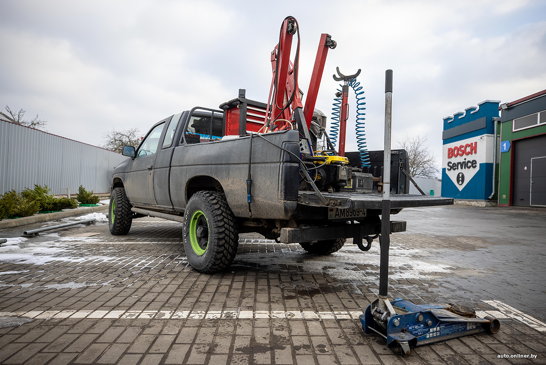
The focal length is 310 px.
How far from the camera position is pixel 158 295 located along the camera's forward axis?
3162 millimetres

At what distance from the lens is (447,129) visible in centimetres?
2486

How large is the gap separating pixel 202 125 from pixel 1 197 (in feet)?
24.0

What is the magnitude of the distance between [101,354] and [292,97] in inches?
142

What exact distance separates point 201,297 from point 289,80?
3826 millimetres

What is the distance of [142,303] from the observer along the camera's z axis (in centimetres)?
294

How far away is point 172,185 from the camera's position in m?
4.64

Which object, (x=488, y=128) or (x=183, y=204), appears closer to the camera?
(x=183, y=204)

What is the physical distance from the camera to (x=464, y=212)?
15719 mm

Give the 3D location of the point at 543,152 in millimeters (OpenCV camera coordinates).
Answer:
(14211, -1568, 16547)

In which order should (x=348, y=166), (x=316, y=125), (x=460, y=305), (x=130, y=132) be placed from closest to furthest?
(x=460, y=305) < (x=348, y=166) < (x=316, y=125) < (x=130, y=132)

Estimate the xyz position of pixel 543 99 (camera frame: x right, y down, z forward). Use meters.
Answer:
(13.99, -4.29, 16.31)

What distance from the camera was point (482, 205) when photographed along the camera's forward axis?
2030 centimetres

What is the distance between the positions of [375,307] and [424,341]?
15.2 inches

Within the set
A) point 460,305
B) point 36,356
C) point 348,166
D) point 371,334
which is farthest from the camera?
point 348,166

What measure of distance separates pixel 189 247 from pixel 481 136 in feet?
74.7

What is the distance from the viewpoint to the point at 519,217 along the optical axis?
12.6 meters

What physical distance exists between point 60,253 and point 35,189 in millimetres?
6849

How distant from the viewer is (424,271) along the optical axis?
432 centimetres

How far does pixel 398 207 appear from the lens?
10.8 ft

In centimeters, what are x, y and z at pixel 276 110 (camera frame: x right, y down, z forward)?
(6, -121, 526)

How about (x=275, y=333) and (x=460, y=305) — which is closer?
(x=275, y=333)

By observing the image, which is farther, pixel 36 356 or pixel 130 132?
pixel 130 132
